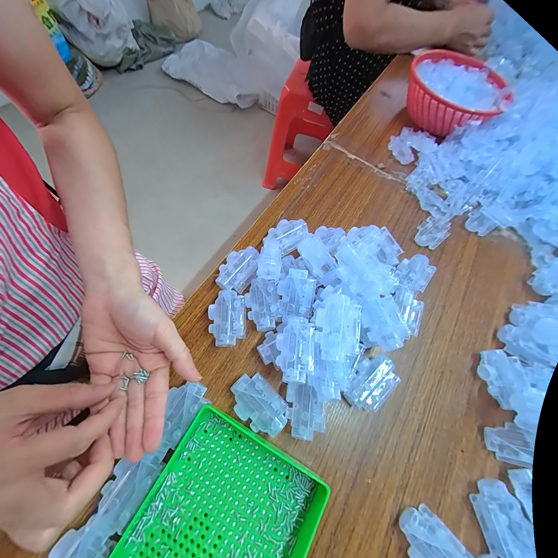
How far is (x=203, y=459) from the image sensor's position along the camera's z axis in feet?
0.83

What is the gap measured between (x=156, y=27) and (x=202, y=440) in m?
2.12

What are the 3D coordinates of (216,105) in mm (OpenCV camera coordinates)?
(-367, -1012, 1401)

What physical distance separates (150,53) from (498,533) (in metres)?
2.27

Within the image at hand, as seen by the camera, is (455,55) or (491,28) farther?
(491,28)

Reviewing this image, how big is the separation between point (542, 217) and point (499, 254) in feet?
0.27

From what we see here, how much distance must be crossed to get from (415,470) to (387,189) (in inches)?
16.37

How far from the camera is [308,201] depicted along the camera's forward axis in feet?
1.35

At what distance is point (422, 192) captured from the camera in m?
0.43

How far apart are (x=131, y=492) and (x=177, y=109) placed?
1.79 m

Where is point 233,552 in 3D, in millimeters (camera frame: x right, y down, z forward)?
(-43, 257, 225)

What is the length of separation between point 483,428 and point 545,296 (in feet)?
0.74

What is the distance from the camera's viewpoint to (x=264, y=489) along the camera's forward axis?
0.808 feet

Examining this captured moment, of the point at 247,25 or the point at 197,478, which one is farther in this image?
the point at 247,25

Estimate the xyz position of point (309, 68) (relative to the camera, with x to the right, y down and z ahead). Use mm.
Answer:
(99, -684, 781)

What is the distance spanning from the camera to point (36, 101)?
232 millimetres

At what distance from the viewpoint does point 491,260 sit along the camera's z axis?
398 millimetres

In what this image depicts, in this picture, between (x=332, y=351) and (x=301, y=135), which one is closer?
(x=332, y=351)

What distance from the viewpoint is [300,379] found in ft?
0.81

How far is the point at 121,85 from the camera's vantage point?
1399 mm

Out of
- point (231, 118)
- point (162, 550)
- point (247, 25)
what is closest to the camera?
point (162, 550)

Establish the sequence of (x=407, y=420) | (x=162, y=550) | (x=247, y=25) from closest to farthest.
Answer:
(x=162, y=550)
(x=407, y=420)
(x=247, y=25)

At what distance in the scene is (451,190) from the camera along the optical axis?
1.446 ft
